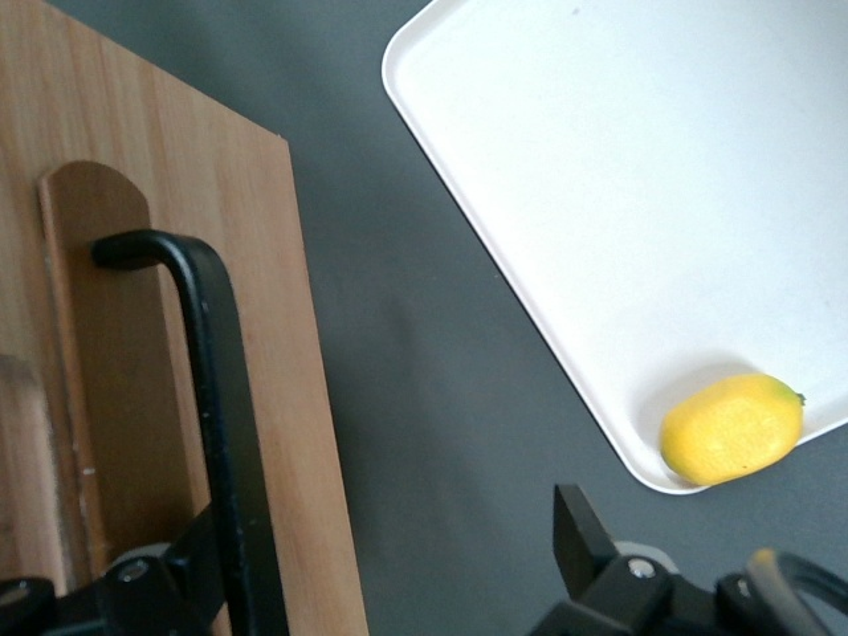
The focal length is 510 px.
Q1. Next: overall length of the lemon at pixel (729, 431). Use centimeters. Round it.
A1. about 8 cm

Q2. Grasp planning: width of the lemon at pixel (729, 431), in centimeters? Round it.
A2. about 5 cm

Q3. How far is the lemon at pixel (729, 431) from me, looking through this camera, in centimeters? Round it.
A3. about 29 cm

